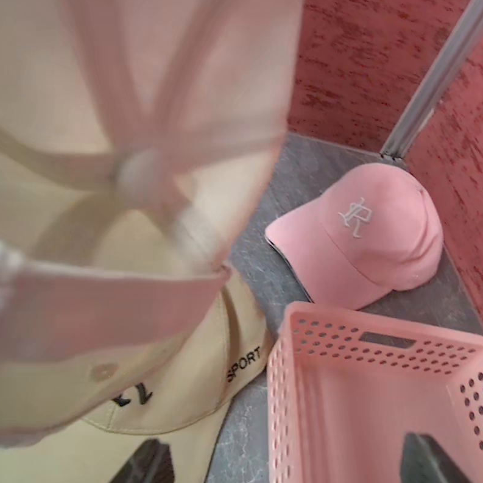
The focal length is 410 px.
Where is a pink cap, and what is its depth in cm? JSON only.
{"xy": [362, 238], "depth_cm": 52.7}
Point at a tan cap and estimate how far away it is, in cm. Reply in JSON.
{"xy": [96, 439], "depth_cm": 31.2}
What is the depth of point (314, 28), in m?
0.71
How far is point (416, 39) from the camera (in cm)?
75.3
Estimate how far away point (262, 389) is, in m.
0.42
